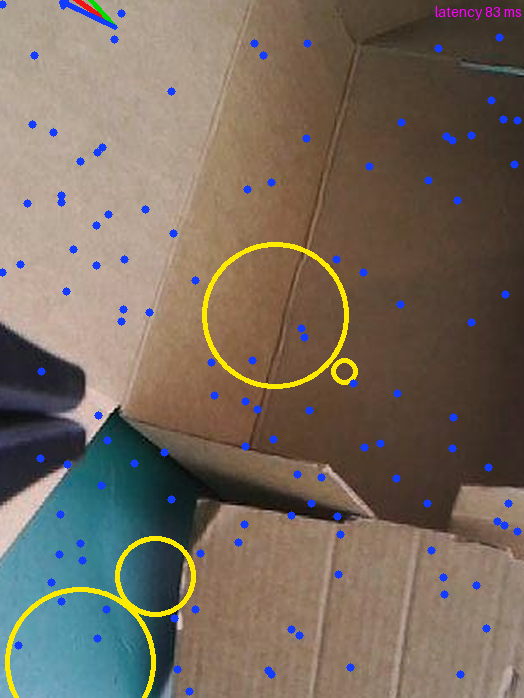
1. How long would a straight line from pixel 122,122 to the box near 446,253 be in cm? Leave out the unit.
17.1
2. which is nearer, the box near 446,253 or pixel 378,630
pixel 378,630
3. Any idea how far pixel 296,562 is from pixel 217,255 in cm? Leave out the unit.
14.7
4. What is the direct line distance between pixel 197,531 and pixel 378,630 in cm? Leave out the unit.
8.0
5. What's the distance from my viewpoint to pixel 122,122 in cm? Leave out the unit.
33.9
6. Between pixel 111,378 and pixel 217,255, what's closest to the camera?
pixel 111,378
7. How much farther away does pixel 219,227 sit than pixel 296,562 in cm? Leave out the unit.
7.8
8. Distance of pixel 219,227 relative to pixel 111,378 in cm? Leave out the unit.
9.5
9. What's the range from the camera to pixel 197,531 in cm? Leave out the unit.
32.8
